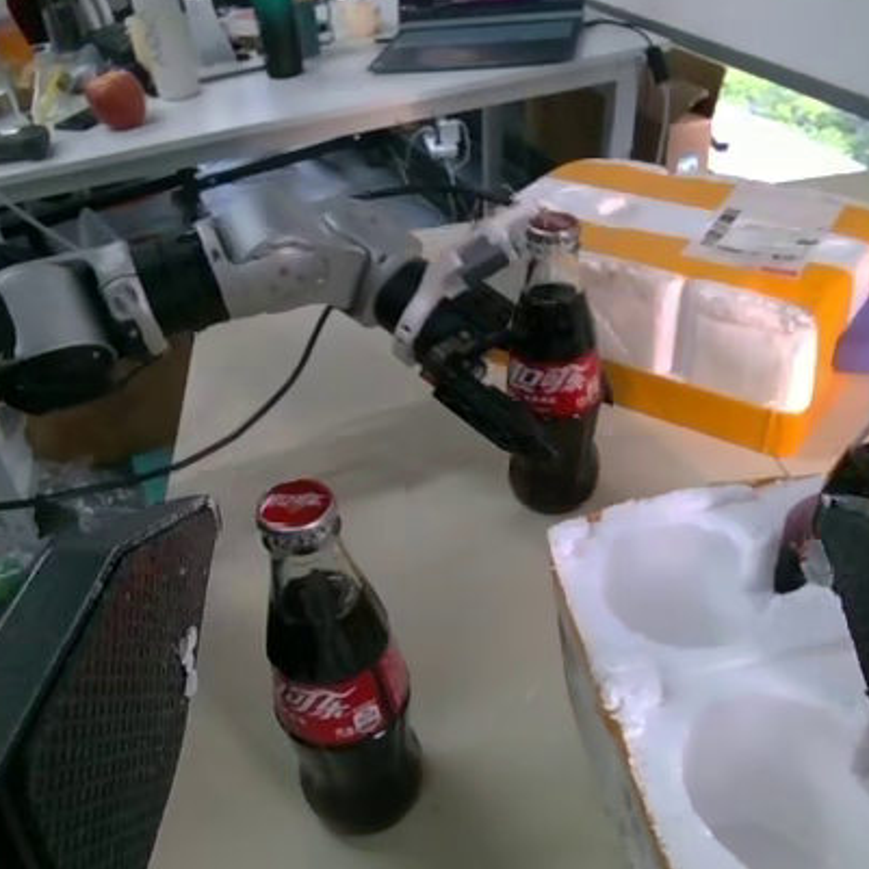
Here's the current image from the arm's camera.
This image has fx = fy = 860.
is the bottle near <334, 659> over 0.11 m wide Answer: no
